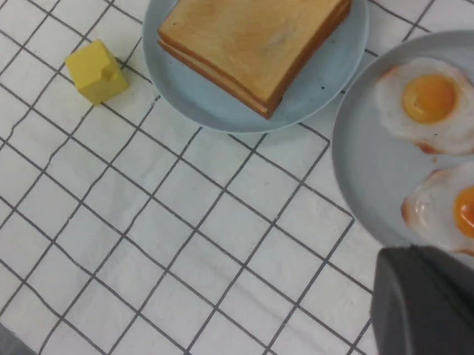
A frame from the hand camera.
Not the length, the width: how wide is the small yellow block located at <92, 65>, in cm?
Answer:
4 cm, roughly.
